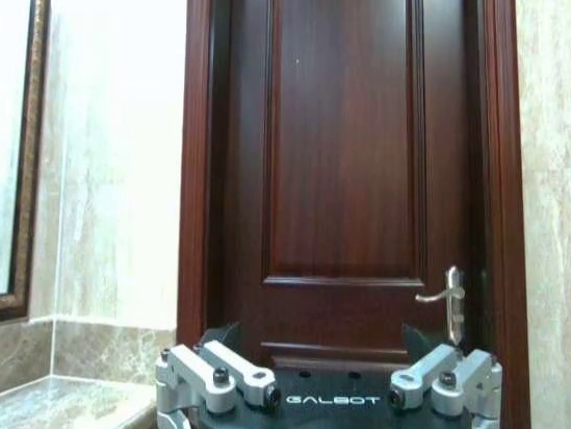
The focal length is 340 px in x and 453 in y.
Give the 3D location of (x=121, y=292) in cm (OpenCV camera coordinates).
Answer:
(-44.9, 16.0, 95.7)

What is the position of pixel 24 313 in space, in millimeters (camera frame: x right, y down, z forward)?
(-658, 189, 893)

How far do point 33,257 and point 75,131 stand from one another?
29.2cm

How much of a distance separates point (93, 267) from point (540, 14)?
1260 millimetres

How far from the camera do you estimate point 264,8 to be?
1.051m

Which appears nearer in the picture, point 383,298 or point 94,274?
point 383,298

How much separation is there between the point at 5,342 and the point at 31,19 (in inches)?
24.71

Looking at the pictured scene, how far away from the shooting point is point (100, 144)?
3.337 feet

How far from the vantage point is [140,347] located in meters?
0.912

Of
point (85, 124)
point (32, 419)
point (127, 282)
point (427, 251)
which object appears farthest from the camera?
point (85, 124)

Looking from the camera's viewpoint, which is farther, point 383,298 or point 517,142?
point 383,298

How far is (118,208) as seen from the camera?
0.984 metres

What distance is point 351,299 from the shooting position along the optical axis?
2.995ft

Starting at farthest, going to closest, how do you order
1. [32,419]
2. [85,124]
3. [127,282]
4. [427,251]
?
[85,124]
[127,282]
[427,251]
[32,419]

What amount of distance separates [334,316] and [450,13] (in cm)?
70.9

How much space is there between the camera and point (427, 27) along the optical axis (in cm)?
93.5

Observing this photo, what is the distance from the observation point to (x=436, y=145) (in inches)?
35.42

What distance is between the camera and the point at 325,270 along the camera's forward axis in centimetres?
93.6

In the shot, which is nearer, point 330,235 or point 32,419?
point 32,419

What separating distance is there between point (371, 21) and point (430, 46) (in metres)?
0.173

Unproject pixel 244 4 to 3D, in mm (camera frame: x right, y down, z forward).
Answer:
(-123, -486, 1066)

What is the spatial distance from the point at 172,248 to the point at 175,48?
1.411 ft

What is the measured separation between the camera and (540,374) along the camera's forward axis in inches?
28.01
